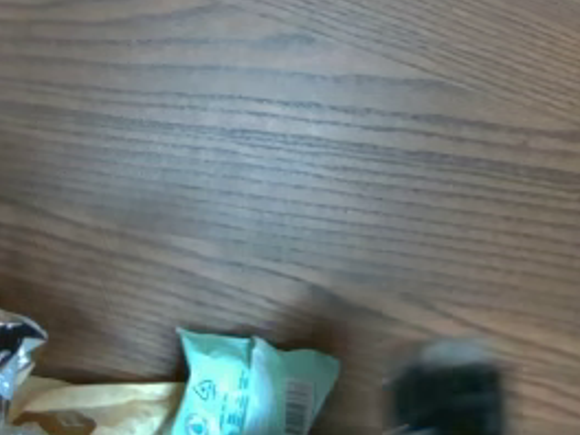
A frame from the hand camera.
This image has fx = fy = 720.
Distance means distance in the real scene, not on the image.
Going straight from the spot at pixel 231,187 to the spot at pixel 534,174 covers 0.179 m.
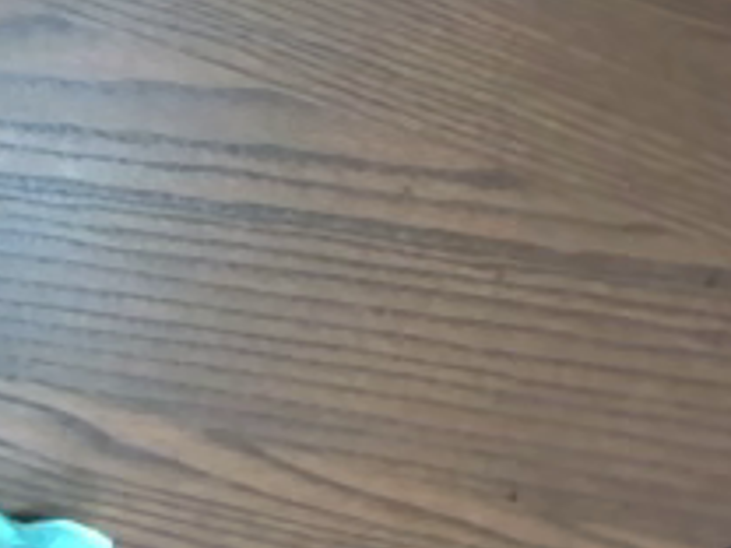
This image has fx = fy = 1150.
Going straight from the spot at pixel 701,254 to the spot at pixel 346,135 covers 0.167 m.
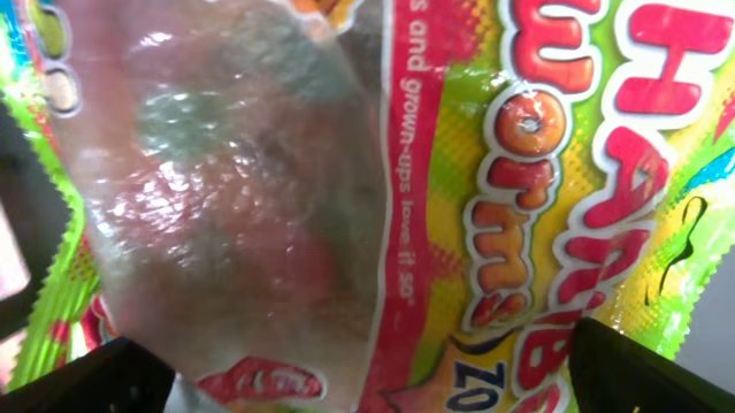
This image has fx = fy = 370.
Going straight from the spot at pixel 448,137 to the spot at pixel 402,257 covers 0.023 m.
